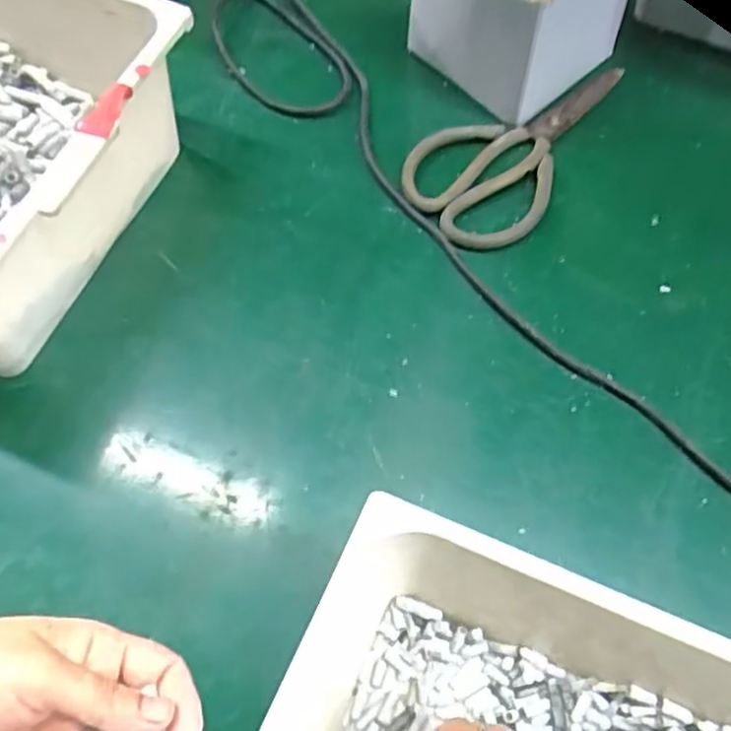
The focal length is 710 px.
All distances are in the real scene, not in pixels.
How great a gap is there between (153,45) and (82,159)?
98mm

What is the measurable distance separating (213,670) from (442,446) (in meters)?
0.196

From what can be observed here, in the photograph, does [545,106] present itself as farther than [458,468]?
Yes

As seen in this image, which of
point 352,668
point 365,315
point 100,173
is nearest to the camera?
point 352,668

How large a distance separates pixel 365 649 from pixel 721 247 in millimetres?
385

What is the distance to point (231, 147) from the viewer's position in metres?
0.576

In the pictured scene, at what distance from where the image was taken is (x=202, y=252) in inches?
21.06

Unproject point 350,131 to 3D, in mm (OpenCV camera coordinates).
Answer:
(-12, -188, 569)

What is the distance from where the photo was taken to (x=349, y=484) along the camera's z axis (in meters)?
0.461

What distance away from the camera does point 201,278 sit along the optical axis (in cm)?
52.4

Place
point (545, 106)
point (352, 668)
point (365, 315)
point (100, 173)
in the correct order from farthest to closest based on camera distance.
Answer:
point (545, 106), point (365, 315), point (100, 173), point (352, 668)

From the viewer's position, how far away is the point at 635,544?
0.446 metres

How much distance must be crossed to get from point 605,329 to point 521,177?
137 mm

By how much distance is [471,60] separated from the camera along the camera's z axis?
21.04 inches

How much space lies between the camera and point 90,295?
524mm

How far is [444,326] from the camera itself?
0.491 meters

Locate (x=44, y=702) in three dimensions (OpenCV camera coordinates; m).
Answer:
(-0.118, 0.124, 0.261)

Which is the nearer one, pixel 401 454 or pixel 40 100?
pixel 401 454

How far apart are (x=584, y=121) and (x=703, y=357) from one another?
213 millimetres

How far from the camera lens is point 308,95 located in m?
0.602

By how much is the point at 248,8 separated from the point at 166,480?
41.5 cm

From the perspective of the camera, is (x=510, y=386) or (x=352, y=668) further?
(x=510, y=386)

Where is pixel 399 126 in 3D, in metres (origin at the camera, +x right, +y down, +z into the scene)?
(0.027, -0.189, 0.560)
